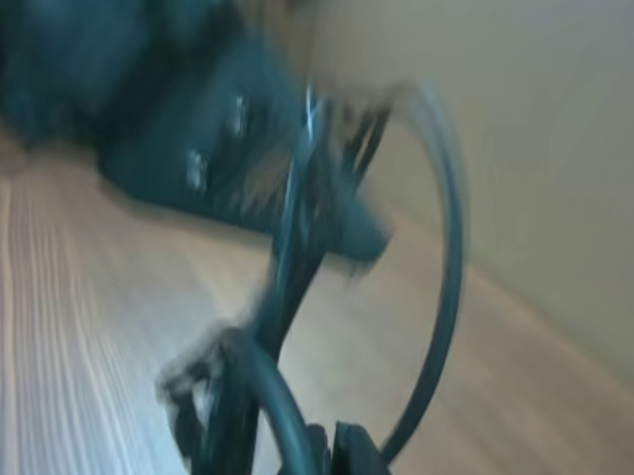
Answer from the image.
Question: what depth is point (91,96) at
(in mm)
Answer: 146

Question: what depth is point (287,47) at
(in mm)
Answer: 1030

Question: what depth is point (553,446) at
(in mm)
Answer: 502

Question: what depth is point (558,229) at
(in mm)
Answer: 654

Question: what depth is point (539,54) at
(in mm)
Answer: 639

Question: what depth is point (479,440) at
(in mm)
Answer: 495

